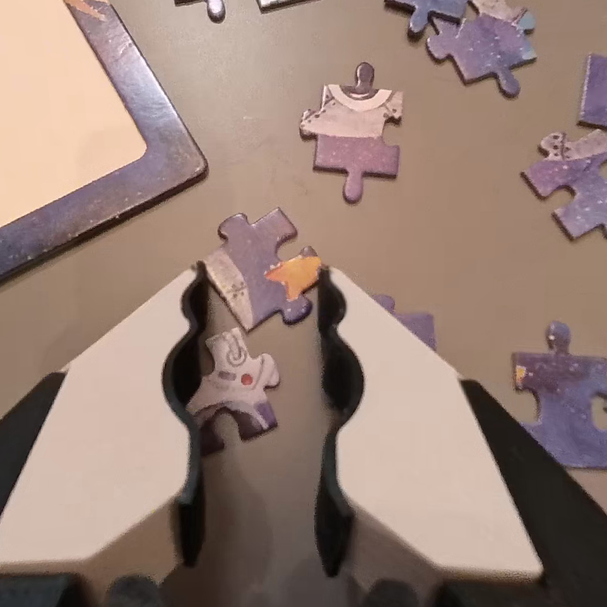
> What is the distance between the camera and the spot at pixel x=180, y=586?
13.1 centimeters.
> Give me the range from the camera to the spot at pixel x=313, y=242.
That's 16.0 centimeters.
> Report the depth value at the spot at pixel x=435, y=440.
The camera is 8.1 centimeters from the spot at pixel x=435, y=440.
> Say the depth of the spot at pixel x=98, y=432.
I'd say 7.8 centimeters.
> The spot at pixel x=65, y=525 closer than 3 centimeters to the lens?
Nope
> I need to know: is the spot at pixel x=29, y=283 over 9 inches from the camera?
Nope
